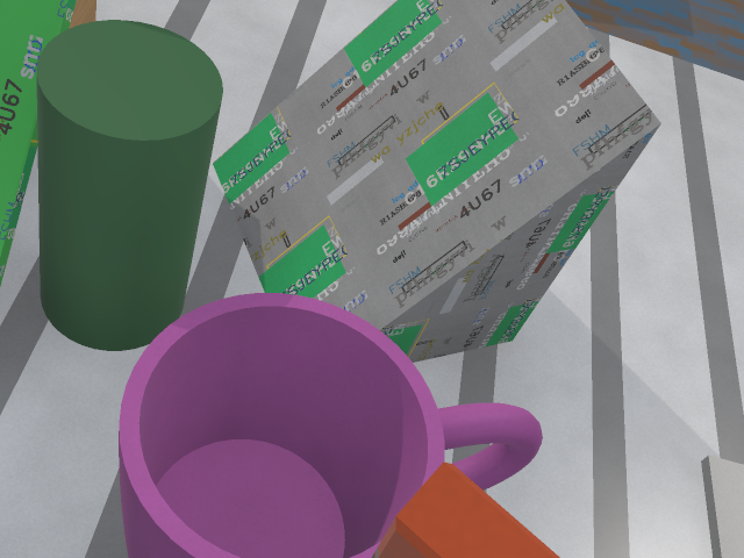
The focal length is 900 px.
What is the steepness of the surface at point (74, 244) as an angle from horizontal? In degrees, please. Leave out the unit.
90

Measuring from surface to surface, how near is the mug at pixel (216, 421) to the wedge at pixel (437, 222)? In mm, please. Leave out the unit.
23

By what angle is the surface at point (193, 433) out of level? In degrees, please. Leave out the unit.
84

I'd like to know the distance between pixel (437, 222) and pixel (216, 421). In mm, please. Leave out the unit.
85

